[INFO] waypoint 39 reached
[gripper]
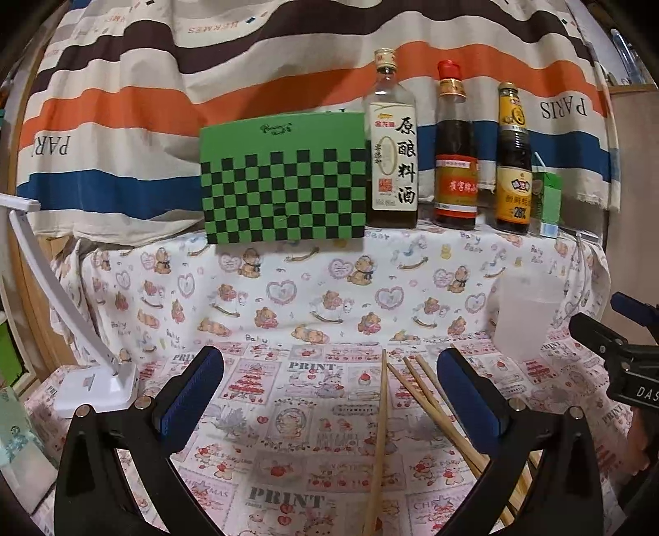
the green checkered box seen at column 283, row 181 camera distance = 0.24 meters.
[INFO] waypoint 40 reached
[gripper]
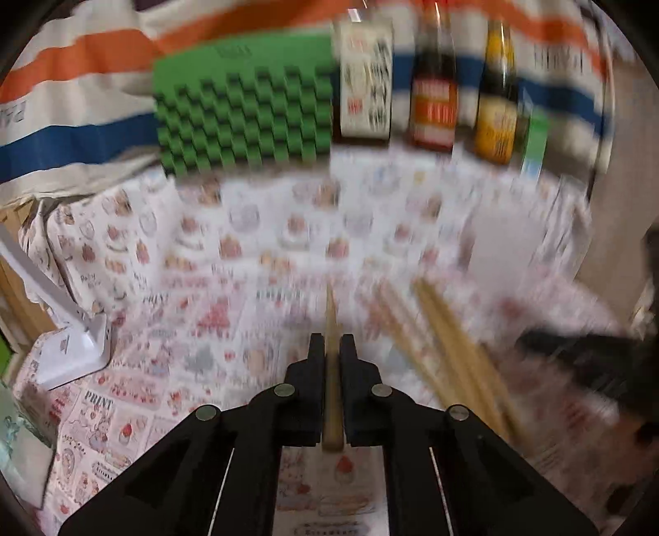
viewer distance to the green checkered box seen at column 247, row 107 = 0.18 meters.
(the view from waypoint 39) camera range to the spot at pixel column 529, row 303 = 0.22 meters.
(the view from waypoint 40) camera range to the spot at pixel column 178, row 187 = 0.23 meters.
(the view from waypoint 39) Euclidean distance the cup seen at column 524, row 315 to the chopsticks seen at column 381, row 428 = 0.21 meters.
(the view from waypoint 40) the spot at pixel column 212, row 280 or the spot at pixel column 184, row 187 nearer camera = The spot at pixel column 184, row 187.
